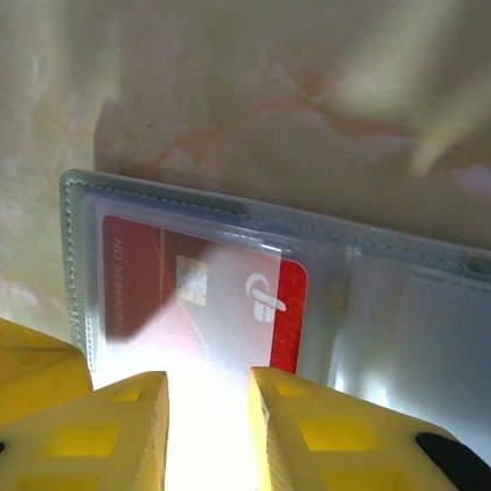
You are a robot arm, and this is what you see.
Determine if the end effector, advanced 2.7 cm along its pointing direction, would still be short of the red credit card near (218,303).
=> no
